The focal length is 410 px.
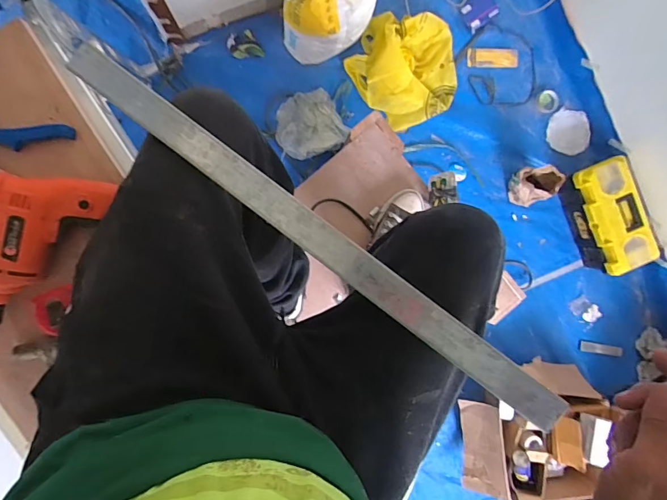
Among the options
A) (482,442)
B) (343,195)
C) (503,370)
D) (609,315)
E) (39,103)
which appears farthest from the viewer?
(609,315)

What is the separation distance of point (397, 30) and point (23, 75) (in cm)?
119.9

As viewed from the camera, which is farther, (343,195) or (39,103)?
(343,195)

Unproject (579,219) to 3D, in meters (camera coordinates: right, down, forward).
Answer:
(0.908, -0.112, 1.525)

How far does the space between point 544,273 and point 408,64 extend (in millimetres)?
931

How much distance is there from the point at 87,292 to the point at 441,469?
1.54 metres

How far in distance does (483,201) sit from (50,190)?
4.714 feet

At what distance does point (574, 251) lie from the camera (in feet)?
5.25

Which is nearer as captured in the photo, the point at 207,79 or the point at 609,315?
the point at 207,79

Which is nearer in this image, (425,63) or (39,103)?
(39,103)

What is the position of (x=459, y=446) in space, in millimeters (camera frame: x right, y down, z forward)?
(467, 732, 1532)

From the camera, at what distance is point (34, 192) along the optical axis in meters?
0.49

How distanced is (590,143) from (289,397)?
1616mm

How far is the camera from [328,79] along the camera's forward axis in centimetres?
149.0

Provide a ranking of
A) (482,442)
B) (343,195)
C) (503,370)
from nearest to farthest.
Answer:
(503,370), (343,195), (482,442)

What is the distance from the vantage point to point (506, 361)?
41.3cm

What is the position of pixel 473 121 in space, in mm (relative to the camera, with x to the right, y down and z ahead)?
(522, -478, 1538)

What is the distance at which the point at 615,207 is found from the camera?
1394 millimetres

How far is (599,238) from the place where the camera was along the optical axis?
4.863 feet

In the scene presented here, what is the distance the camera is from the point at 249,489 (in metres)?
0.30

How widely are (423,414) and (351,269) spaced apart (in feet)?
0.59

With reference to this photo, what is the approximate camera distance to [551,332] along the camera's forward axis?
1.64m

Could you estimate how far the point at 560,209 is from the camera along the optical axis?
158.2 cm
